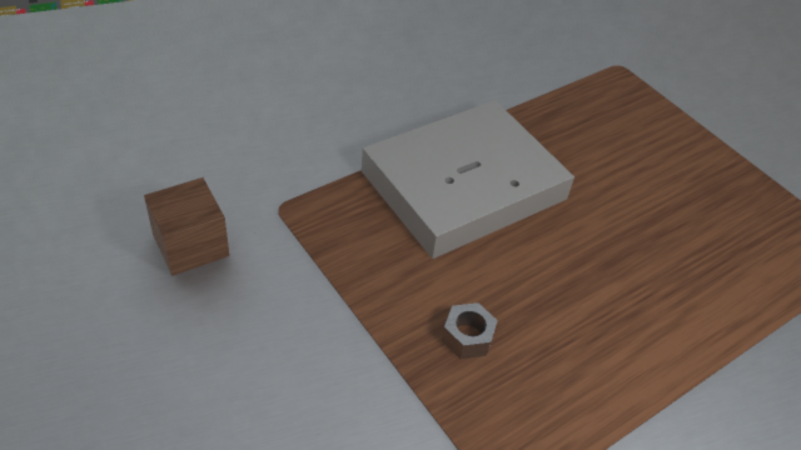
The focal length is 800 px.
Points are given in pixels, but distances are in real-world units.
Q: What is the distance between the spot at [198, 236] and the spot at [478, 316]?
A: 23.9 cm.
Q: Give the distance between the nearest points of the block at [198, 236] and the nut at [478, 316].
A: 19.8 cm.
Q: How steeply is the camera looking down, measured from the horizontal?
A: 48 degrees.
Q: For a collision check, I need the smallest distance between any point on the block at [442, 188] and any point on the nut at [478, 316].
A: 6.6 cm.
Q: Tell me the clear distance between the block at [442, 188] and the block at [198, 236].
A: 15.2 cm.
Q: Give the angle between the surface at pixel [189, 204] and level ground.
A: 0 degrees.
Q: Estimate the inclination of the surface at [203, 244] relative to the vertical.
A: 0 degrees.
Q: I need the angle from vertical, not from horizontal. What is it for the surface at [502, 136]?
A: 90 degrees.
